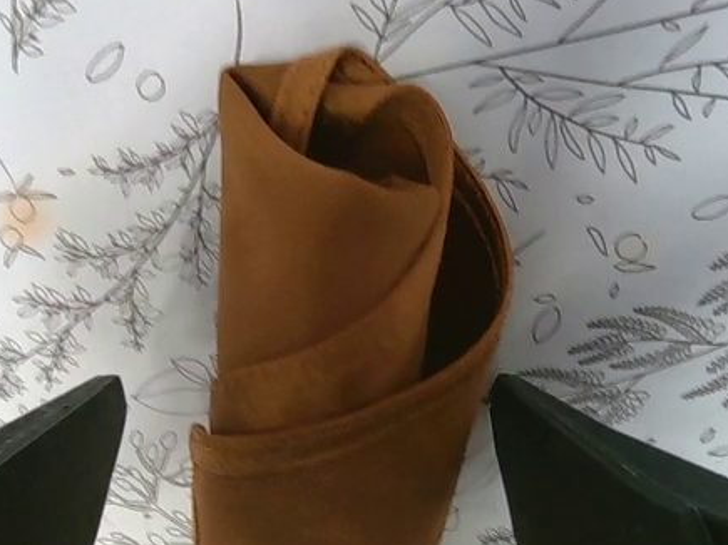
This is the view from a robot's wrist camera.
Find the distance between the spot at (34, 514) and the camera.
[A] 97 mm [B] 44 mm [C] 466 mm [D] 212 mm
A
Judging from the image, how far is the spot at (330, 114) from the spot at (675, 321)?
[A] 84 mm [B] 292 mm [C] 157 mm [D] 545 mm
A
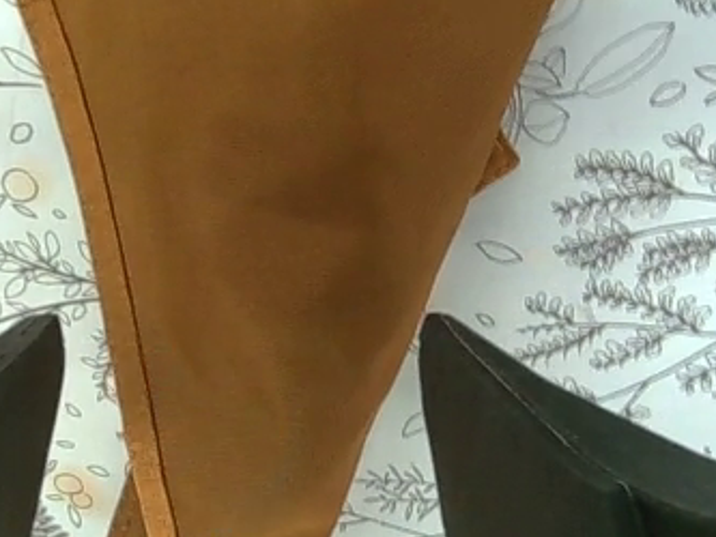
Find the distance between the spot at (20, 434) and the camera.
[A] 246 mm [B] 120 mm [C] 59 mm
B
Judging from the image, how far is the spot at (20, 434) from the spot at (160, 518)?
[A] 77 mm [B] 112 mm [C] 163 mm [D] 53 mm
A
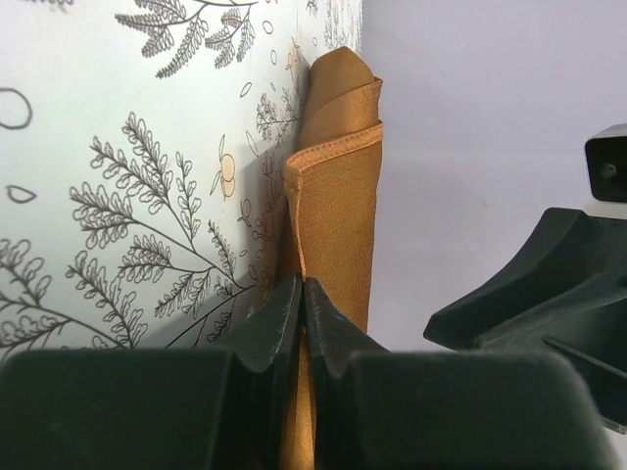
Find the distance between the spot at (300, 311) and the camera.
[A] 215 mm [B] 63 mm [C] 116 mm
C
Judging from the image, how far is the spot at (40, 400) from the spot at (162, 249)?
[A] 42 mm [B] 60 mm [C] 87 mm
B
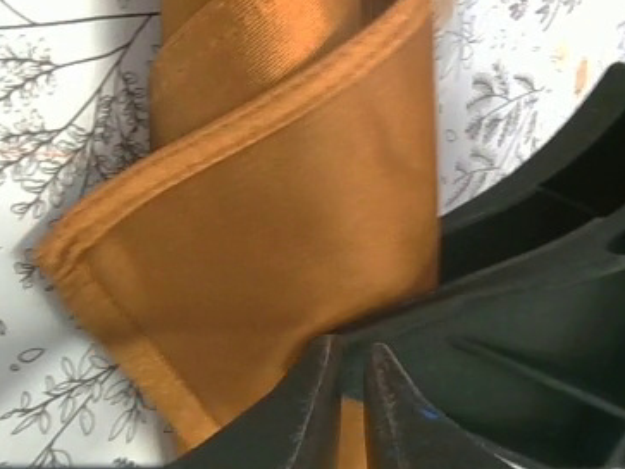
Find the distance between the spot at (138, 414) and the camera.
[A] 108 mm [B] 171 mm
B
Judging from the image, how far is the spot at (138, 414) from the spot at (272, 462)?
[A] 100 mm [B] 52 mm
A
